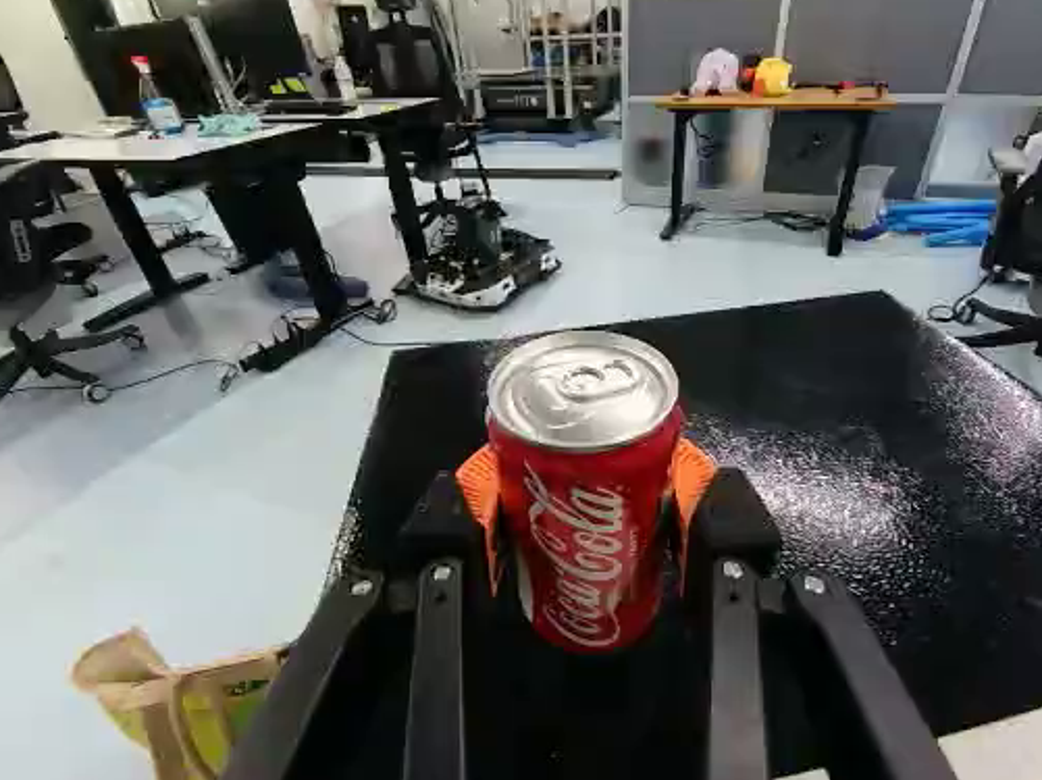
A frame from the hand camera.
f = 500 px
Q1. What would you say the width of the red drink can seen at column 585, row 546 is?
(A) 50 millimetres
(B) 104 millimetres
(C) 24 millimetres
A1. A

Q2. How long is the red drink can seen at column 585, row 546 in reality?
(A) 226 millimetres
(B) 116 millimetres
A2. B

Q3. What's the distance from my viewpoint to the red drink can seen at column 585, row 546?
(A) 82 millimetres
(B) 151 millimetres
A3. B

